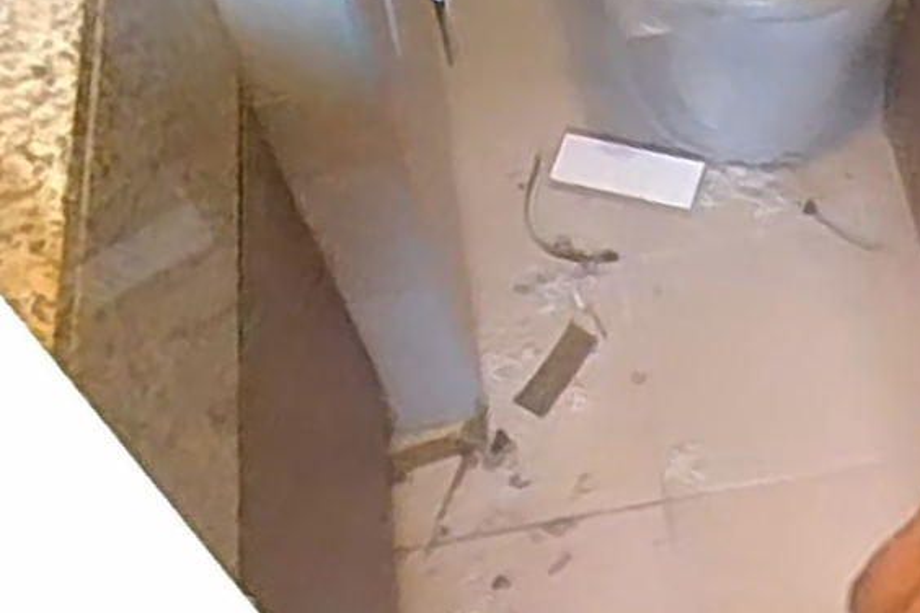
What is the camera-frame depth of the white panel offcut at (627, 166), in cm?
160.0
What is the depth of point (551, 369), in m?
1.466
